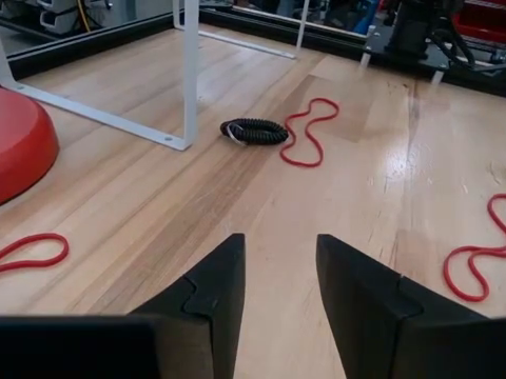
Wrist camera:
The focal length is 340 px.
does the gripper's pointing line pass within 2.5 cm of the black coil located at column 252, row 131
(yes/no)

Yes

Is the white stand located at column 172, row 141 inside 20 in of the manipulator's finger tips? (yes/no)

Yes

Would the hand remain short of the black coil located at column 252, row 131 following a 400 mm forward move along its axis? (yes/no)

No

